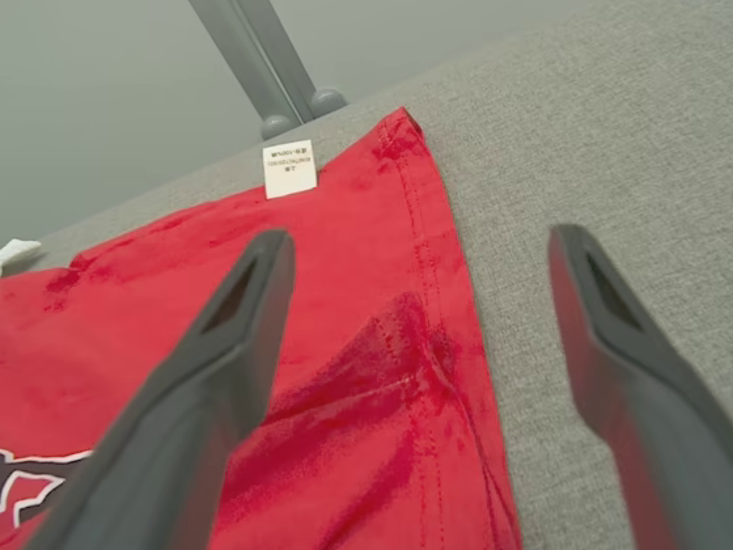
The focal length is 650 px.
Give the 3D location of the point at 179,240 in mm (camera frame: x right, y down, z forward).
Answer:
(-93, -18, 328)

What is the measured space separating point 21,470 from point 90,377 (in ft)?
0.13

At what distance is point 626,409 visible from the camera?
0.259 ft

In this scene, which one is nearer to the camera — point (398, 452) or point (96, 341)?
point (398, 452)

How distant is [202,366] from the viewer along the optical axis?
83mm

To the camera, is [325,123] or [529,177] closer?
[529,177]

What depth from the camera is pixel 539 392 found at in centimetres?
19.8

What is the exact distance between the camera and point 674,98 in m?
0.27

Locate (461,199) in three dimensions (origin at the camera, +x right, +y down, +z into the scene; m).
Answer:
(0.041, -0.032, 0.275)

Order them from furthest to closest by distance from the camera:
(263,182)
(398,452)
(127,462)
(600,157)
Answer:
(263,182) → (600,157) → (398,452) → (127,462)

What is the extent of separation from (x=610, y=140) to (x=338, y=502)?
0.601 ft

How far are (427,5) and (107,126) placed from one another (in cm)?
35.6

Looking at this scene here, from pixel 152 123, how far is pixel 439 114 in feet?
1.42

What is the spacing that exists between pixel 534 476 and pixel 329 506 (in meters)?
0.06

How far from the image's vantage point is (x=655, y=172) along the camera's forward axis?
24.2 cm

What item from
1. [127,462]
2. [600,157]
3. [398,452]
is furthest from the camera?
[600,157]

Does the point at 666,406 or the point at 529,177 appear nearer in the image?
the point at 666,406

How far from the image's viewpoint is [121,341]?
287mm

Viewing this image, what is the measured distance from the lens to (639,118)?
0.883 feet

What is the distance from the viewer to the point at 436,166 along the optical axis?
287mm

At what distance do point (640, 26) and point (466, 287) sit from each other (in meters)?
0.20

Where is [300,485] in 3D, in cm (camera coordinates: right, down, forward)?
(-1.8, 5.7, 18.4)

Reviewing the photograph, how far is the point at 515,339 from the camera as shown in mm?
214
